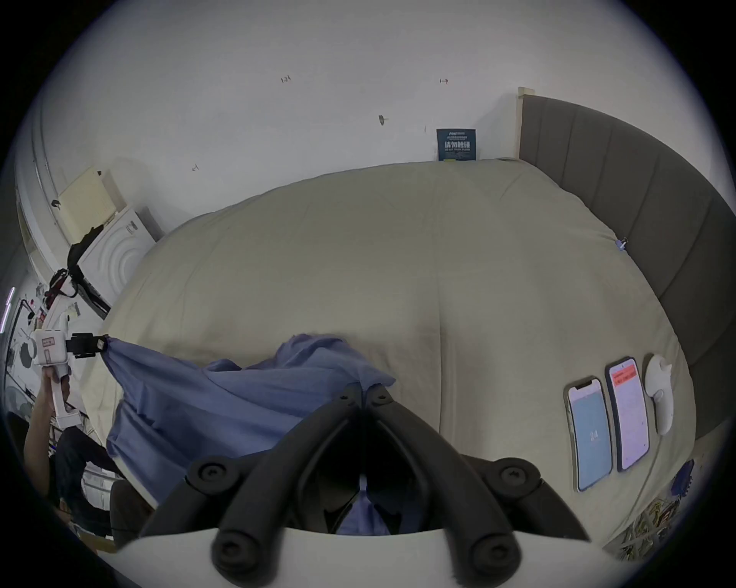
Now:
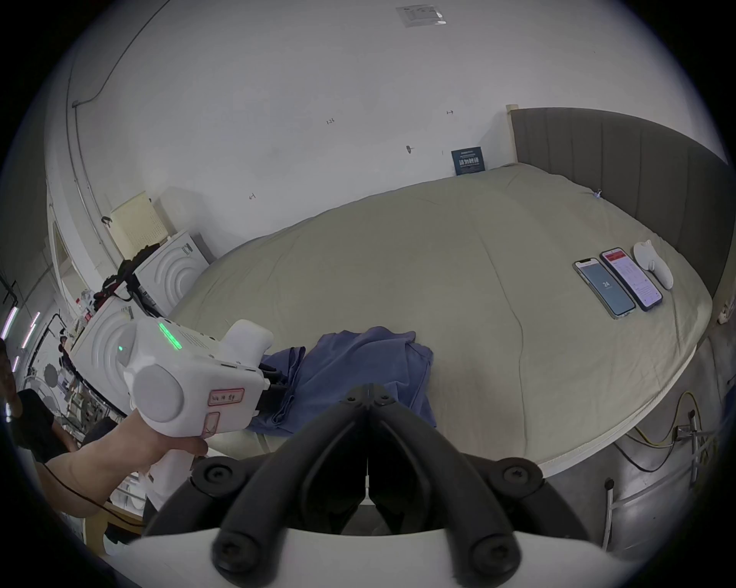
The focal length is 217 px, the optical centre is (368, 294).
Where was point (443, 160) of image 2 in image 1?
[425, 139]
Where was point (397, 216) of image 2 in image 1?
[338, 221]
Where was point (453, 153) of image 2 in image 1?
[439, 132]
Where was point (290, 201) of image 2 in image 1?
[235, 175]
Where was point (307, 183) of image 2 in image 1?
[254, 155]
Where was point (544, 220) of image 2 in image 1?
[546, 280]
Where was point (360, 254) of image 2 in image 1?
[269, 290]
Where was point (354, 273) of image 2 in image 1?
[253, 328]
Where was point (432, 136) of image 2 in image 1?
[416, 108]
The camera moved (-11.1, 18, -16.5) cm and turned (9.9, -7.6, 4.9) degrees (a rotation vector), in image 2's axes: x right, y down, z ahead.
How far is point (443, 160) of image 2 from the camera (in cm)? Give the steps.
In image 1: (425, 139)
Lens distortion: too large to triangulate
Depth by eye ≈ 98.3 cm
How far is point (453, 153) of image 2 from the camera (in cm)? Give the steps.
In image 1: (439, 132)
Lens distortion: too large to triangulate
Depth by eye ≈ 95.0 cm
